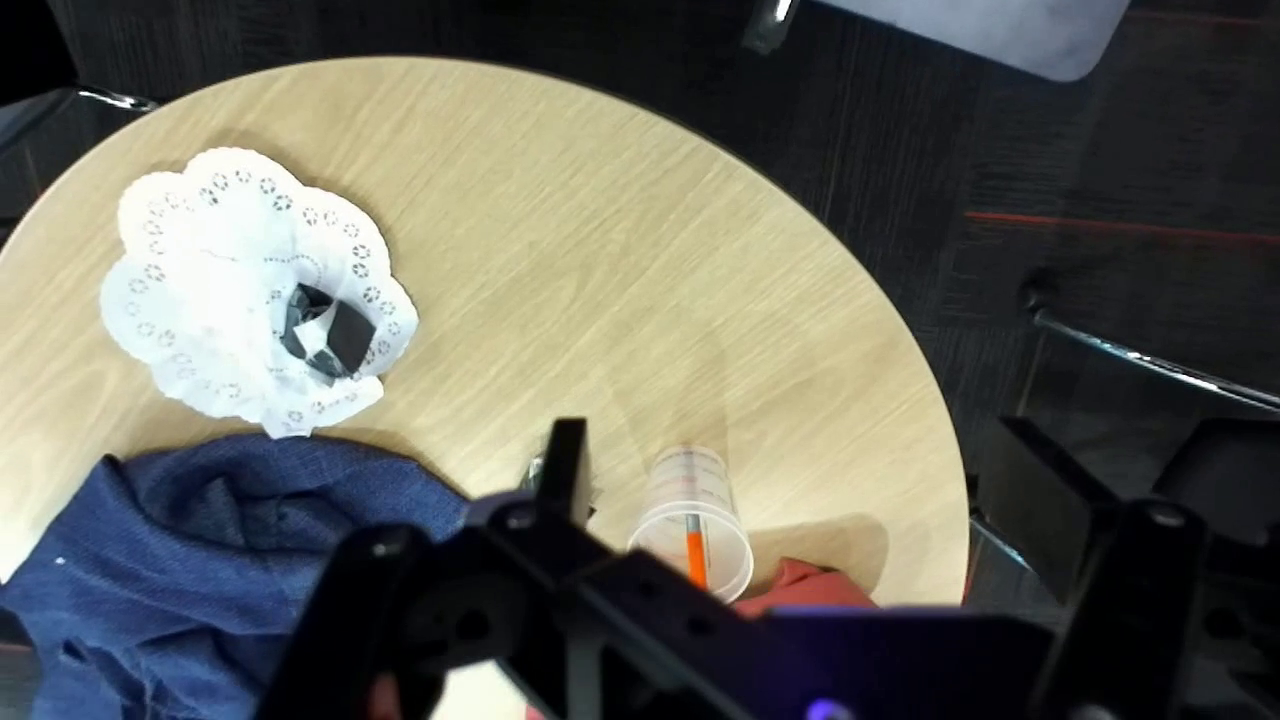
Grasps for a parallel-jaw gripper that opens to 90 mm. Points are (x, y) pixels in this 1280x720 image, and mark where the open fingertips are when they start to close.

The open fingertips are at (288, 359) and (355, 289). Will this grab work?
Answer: Yes

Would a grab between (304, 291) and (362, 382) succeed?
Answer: Yes

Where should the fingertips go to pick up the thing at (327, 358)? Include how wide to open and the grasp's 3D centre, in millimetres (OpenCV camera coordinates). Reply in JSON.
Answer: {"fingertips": [[284, 306], [370, 374]], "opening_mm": 78, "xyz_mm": [-240, -16, 556]}

